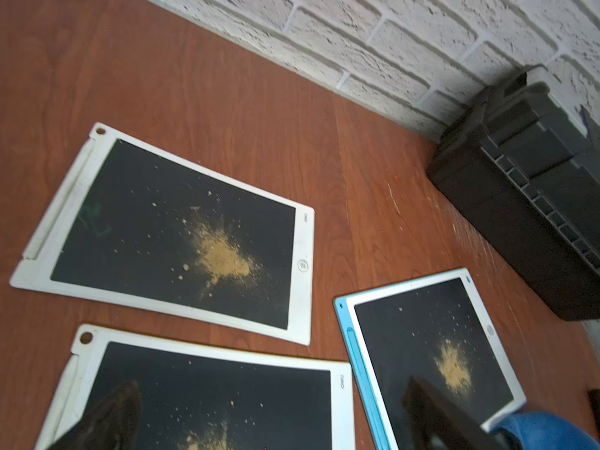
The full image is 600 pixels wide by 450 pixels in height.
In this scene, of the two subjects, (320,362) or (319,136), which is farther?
(319,136)

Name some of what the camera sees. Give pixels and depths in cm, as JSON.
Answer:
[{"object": "white tablet", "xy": [210, 387], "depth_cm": 21.9}]

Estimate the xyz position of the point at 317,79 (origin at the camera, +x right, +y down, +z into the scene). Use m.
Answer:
(0.029, -0.251, 0.523)

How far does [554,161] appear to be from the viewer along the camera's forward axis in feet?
1.411

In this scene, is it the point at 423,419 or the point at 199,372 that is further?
the point at 199,372

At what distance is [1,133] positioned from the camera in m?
0.214

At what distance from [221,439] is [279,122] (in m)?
0.353

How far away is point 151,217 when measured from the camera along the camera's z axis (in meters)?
0.249

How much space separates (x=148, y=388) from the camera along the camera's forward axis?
19.7cm

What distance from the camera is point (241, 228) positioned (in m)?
0.293

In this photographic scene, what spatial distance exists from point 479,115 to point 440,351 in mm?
357

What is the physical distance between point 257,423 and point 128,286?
0.154 metres

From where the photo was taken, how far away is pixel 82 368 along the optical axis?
181mm

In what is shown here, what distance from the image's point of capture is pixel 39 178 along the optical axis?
0.705ft

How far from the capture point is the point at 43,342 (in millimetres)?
176

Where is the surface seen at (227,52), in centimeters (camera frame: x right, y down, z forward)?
(-10.9, -23.8, 40.4)

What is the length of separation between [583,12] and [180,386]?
727 mm
